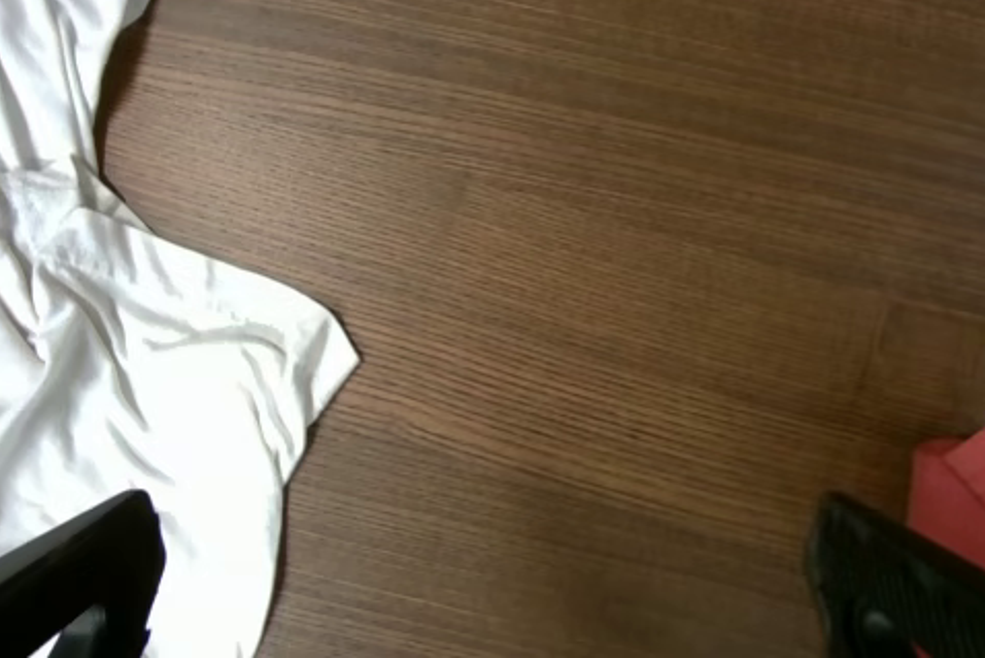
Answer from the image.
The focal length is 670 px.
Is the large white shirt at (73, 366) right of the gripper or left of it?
left
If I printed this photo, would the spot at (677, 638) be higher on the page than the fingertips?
no
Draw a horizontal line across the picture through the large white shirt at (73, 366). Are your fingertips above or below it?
below
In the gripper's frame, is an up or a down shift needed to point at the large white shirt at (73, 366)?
down
